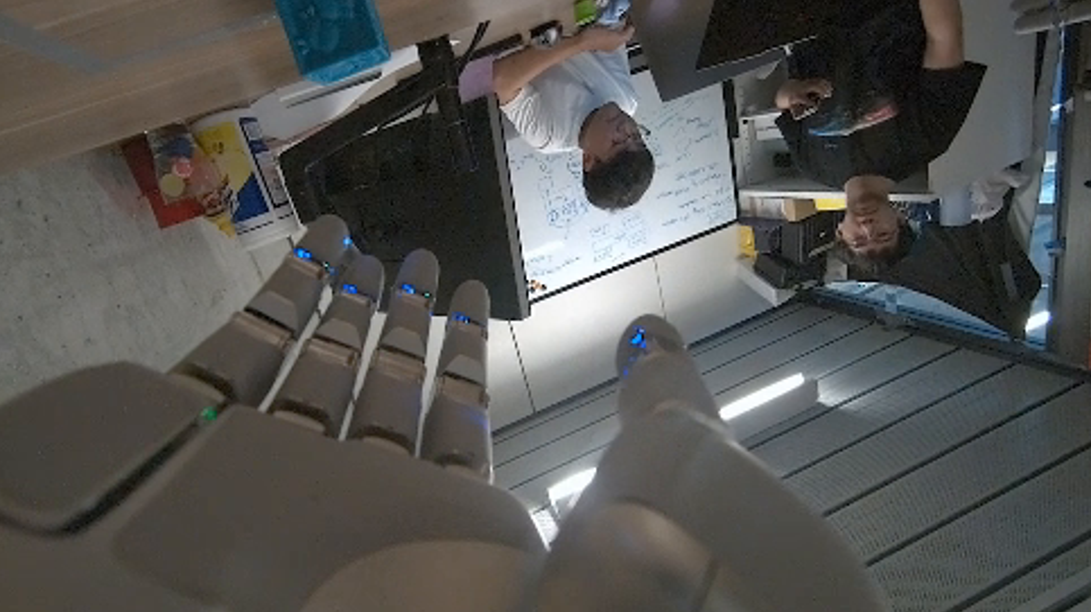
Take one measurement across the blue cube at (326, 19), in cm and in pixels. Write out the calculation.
Actual span ≈ 5.7 cm
Edges: (287, 35), (374, 2)
Span in pixels = √((374 − 287)² + (35 − 2)²) = 93 px
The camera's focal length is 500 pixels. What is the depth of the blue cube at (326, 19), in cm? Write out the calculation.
Distance = focal length × actual span / span in pixels = 500 × 5.7 / 93 = 30.6 cm
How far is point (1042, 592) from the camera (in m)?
1.361
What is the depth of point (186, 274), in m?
1.006
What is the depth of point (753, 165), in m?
2.492
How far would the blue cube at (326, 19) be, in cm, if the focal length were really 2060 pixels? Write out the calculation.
Distance = focal length × actual span / span in pixels = 2060 × 5.7 / 93 = 126.3 cm
